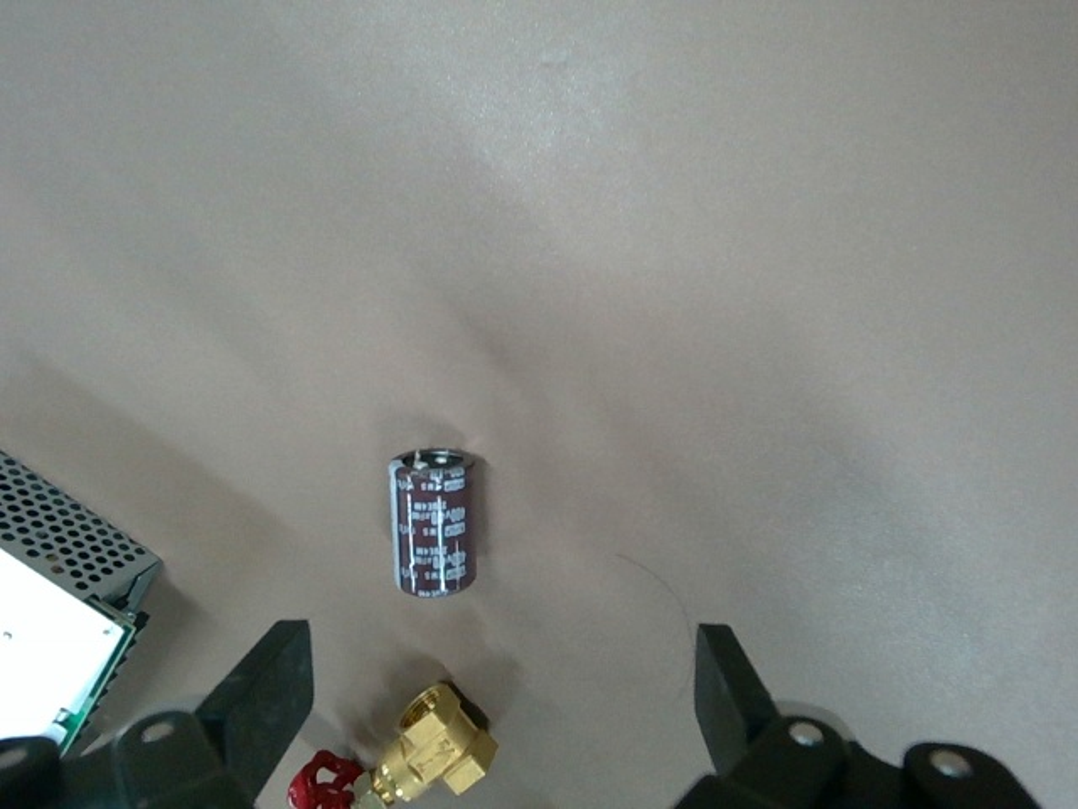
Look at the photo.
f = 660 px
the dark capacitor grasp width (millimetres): 28
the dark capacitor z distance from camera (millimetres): 221
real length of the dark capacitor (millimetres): 52
